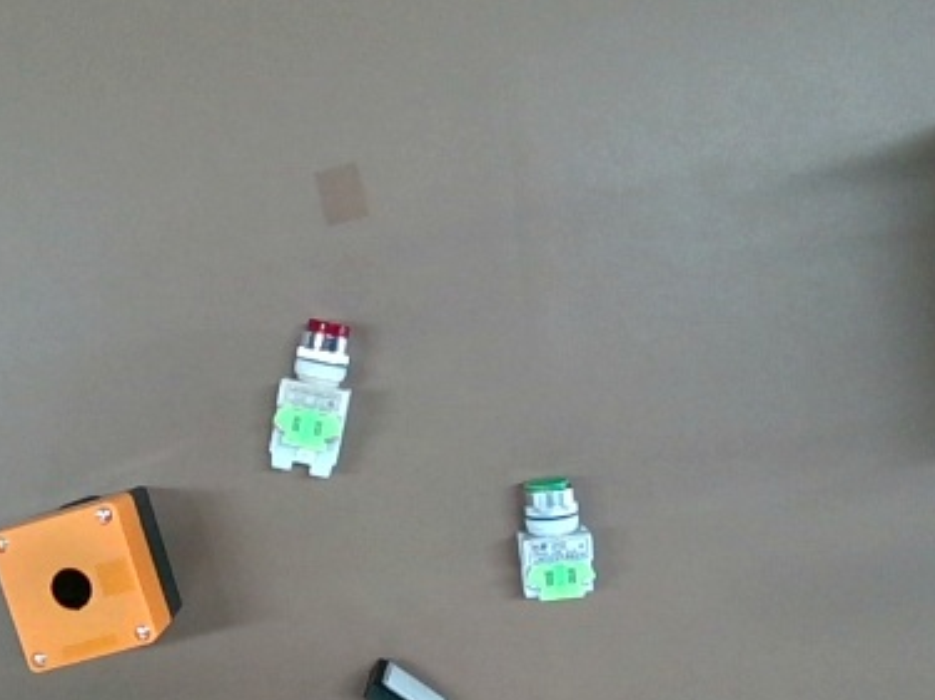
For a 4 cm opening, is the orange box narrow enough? no
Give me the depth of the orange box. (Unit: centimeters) 51
